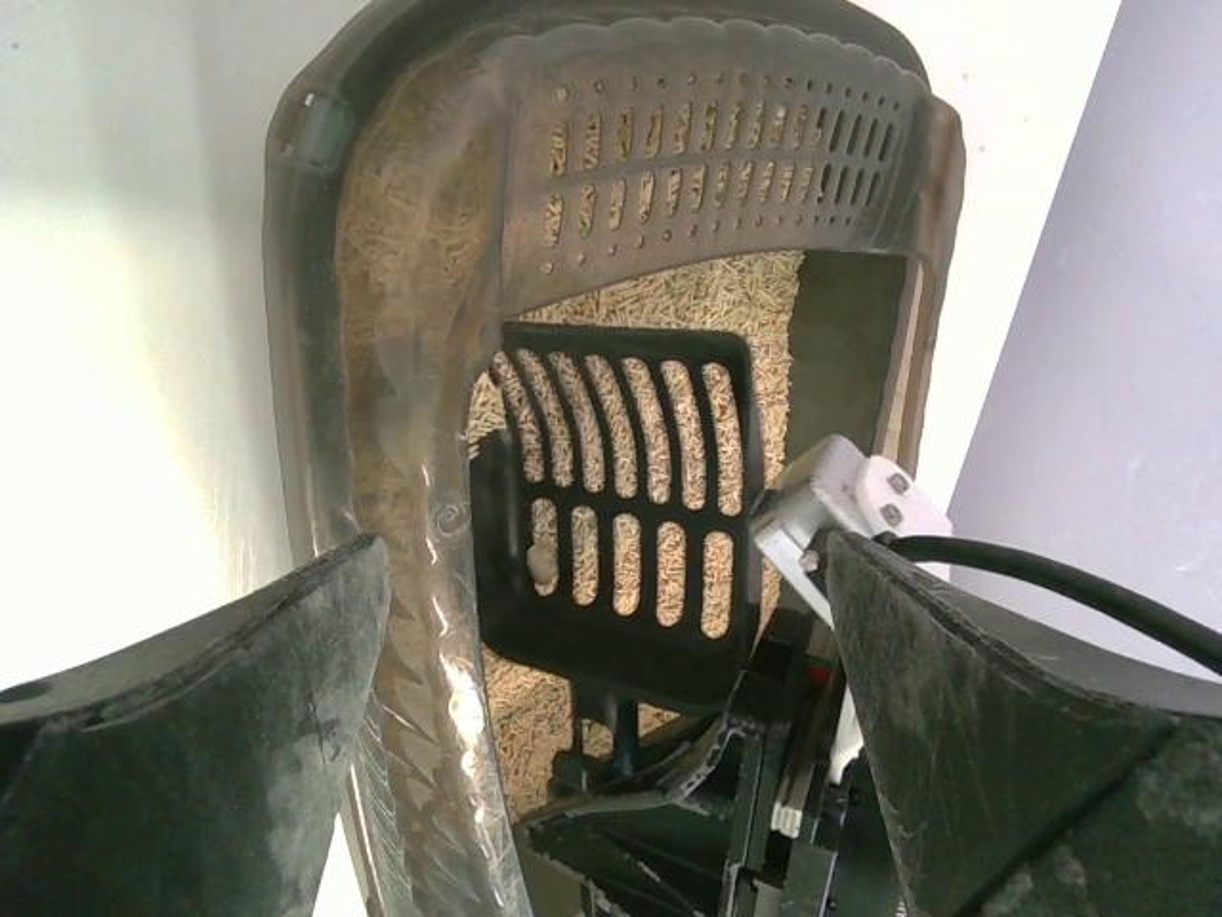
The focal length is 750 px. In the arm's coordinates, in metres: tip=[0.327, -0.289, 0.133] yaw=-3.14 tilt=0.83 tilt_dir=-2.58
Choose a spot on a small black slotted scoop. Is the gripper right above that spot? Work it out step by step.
Small black slotted scoop: at (676, 663)
Spot straight below the gripper: (346, 392)
Error right in the picture ≈ 0.046 m
Error up in the picture ≈ -0.071 m
Picture right, in the arm's axes = (cos(yaw), sin(yaw)) = (cos(-3.14), sin(-3.14)) = (-1.000, -0.002)
Picture up, in the arm's axes = (-sin(yaw), cos(yaw)) = (0.002, -1.000)
Move = error right · picture right + error up · picture up = 0.046 · (-1.000, -0.002) + (-0.071) · (0.002, -1.000) = (-0.046, 0.071) m
Target = tip + move = (0.327, -0.289) + (-0.046, 0.071) = (0.281, -0.218) m
Length of the move = √((-0.046)² + 0.071²) = 0.085 m
Lined up (within 0.02 m)? 0.085 ≥ 0.02, so no
